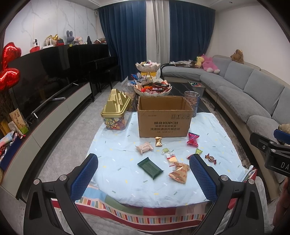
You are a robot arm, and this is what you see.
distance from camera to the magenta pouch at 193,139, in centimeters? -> about 47.2 cm
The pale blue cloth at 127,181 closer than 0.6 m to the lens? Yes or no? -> yes
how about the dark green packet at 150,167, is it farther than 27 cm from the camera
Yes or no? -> yes
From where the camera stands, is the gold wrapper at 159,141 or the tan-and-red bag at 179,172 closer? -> the tan-and-red bag
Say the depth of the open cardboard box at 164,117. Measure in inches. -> about 18.0 in
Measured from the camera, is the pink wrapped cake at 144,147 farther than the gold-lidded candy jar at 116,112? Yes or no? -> no
